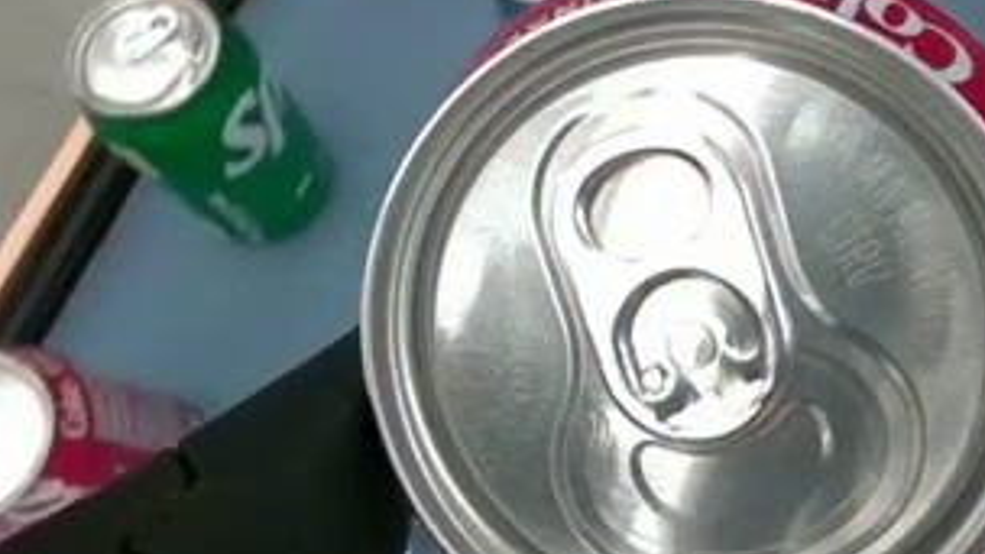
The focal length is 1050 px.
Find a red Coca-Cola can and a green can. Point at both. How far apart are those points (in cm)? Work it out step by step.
Red Coca-Cola can: pixel (17, 432), depth ≈ 34.0 cm
Green can: pixel (189, 111), depth ≈ 37.9 cm
Gap in the image plane ≈ 11.5 cm
Depth gap = 37.9 - 34.0 = 3.9 cm
Straight-line distance = √(gap in the image plane² + depth gap²) = √(11.5² + 3.9²) = 12.1 cm
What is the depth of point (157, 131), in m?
0.38
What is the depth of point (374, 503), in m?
0.09
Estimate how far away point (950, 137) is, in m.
0.09
